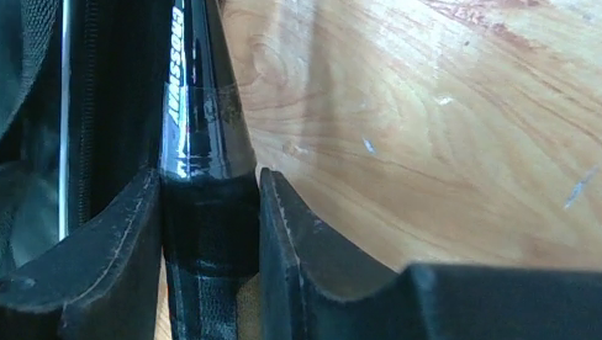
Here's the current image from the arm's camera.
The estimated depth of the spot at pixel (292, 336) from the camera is 7.7 cm.
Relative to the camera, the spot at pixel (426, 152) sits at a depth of 13.1 cm.
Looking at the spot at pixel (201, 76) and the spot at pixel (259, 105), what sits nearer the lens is the spot at pixel (201, 76).
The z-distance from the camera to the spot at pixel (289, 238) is 9.5 cm.
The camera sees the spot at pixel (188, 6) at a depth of 12.1 cm.
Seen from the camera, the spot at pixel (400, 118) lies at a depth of 13.3 cm.
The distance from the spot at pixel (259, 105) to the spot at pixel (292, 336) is 9.6 cm.
